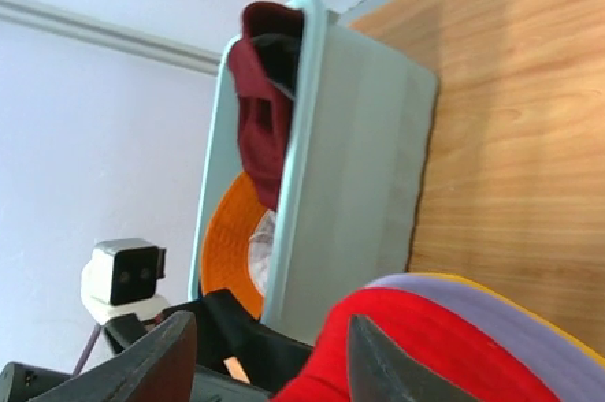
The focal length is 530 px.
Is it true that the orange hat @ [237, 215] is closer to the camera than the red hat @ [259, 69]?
no
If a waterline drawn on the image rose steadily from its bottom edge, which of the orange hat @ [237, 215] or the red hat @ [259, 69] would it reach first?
the orange hat
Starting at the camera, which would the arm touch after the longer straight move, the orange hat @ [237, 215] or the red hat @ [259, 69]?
the orange hat
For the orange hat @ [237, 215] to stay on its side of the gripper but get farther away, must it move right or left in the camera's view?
left
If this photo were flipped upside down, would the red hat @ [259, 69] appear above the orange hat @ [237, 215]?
no
